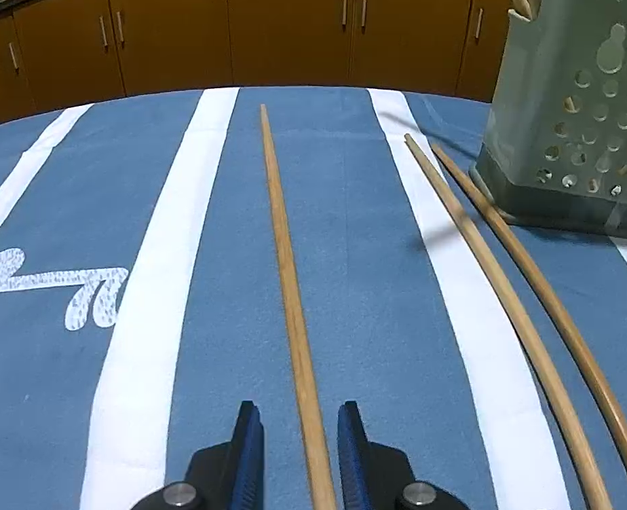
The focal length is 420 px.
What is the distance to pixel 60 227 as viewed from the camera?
0.626ft

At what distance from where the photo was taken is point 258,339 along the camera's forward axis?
0.145 meters

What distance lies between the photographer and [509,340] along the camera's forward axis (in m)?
0.149

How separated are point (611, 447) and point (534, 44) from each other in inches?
6.75

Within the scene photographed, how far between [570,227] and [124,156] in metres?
0.271

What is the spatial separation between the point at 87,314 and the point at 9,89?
5.161ft

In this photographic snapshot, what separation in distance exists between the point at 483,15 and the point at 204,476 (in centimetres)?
146.1

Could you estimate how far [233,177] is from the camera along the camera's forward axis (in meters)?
0.222

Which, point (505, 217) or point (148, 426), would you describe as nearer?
point (148, 426)

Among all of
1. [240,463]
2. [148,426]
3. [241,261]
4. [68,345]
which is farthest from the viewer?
[241,261]

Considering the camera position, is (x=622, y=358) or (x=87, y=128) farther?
(x=87, y=128)

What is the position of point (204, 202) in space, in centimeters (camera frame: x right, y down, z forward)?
(-5.4, -2.7, 20.5)

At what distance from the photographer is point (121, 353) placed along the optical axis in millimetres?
137

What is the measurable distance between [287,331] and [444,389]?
59 mm

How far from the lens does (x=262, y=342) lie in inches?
5.68

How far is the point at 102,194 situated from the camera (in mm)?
211

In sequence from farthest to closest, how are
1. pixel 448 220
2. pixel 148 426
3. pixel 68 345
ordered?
pixel 448 220
pixel 68 345
pixel 148 426

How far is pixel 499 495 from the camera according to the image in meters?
0.104

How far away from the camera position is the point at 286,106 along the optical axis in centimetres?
29.2

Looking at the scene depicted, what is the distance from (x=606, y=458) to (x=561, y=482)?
0.082 feet

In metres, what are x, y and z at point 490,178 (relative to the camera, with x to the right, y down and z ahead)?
(0.099, -0.045, 0.217)

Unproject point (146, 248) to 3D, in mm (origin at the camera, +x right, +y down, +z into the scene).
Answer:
(-75, -4, 179)
